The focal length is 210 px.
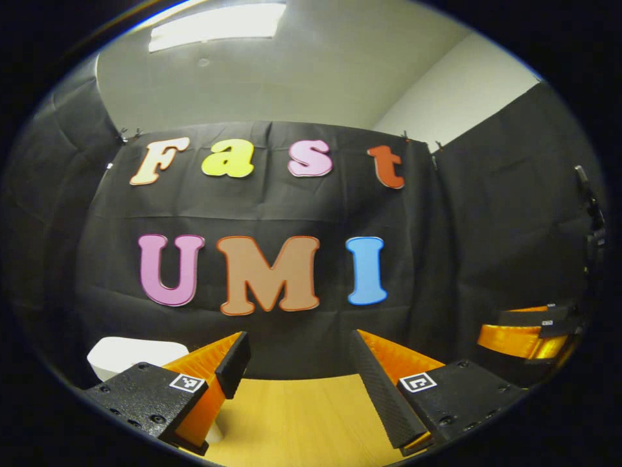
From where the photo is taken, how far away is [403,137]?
2.713 ft

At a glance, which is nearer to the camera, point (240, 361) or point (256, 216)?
point (240, 361)

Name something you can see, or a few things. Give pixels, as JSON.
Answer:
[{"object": "wooden counter", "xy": [302, 421]}]

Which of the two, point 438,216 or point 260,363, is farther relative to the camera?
point 438,216

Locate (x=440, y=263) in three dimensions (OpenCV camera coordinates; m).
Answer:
(0.455, 0.115, 0.608)

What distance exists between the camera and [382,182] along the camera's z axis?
2.446ft

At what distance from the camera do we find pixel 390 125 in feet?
5.052

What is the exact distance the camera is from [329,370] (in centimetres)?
59.2

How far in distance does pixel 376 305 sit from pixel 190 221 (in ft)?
2.410

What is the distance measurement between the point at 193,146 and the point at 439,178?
1.096 metres

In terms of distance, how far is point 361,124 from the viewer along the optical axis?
1855 mm

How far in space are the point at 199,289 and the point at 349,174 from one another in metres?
0.727

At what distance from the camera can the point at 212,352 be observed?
100 millimetres

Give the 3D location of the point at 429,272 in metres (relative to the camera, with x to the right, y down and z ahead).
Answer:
(0.415, 0.150, 0.617)

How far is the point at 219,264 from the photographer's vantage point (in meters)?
0.622

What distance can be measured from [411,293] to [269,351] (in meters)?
0.532

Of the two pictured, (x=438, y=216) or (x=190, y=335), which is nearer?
(x=190, y=335)

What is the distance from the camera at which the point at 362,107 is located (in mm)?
1636
